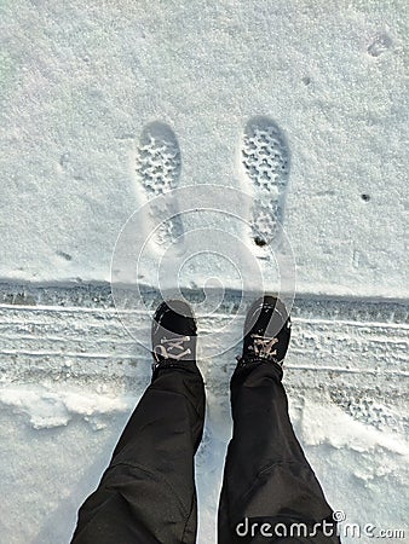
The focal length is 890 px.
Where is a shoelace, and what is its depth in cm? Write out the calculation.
Location: (172, 348)
Endpoints: (154, 352), (189, 347)
Span in the image = √((189 − 154)² + (352 − 347)²) = 35 px
Actual span ≈ 8.0 cm
Depth = focal length × actual span / span in the image = 890 × 8.0 / 35 = 203.4 cm
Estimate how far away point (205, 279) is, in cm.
202.1
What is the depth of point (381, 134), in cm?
197.8
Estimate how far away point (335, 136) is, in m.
1.983
